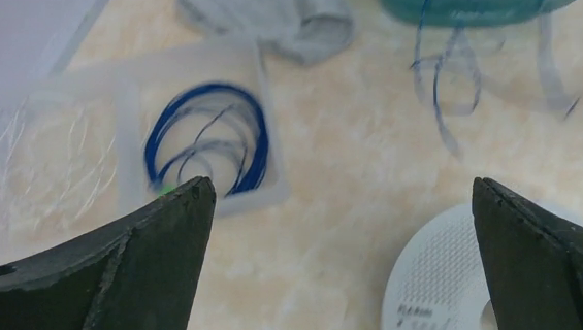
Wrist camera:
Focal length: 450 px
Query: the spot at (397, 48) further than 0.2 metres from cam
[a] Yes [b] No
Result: [a] Yes
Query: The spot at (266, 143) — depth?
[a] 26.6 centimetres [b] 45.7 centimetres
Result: [b] 45.7 centimetres
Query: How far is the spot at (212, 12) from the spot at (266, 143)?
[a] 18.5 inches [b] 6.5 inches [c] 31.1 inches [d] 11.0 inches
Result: [b] 6.5 inches
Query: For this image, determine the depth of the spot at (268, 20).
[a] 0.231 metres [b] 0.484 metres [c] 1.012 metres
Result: [b] 0.484 metres
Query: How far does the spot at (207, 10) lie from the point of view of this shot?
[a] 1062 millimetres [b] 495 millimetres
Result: [b] 495 millimetres
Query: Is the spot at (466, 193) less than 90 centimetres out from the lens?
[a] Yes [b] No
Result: [a] Yes
